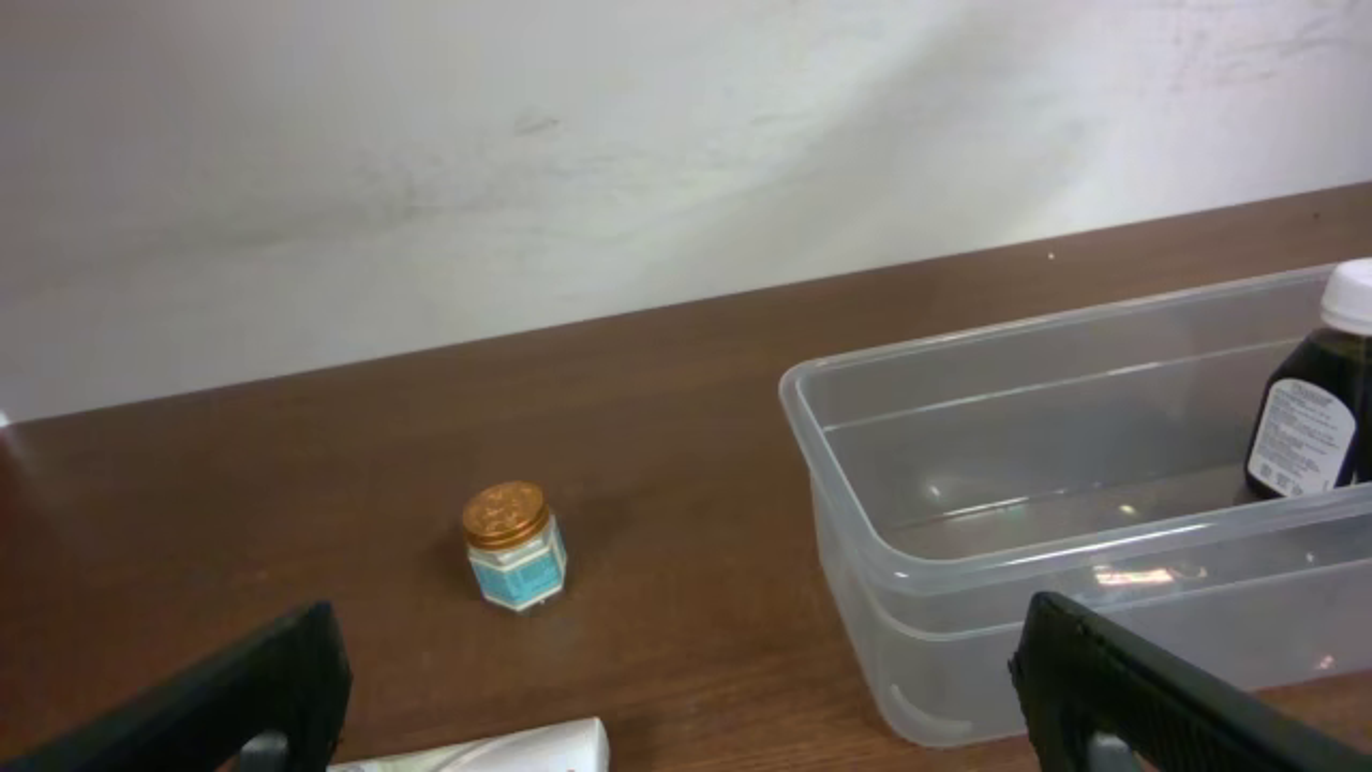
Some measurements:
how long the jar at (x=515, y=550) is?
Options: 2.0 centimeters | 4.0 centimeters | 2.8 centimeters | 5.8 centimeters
5.8 centimeters
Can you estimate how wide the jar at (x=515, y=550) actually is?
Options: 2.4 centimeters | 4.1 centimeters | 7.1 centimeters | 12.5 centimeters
4.1 centimeters
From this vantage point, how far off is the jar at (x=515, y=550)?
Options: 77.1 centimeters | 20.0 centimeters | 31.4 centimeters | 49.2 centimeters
31.4 centimeters
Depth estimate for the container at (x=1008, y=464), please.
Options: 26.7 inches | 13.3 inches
13.3 inches
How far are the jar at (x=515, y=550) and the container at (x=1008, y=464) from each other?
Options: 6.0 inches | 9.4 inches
9.4 inches
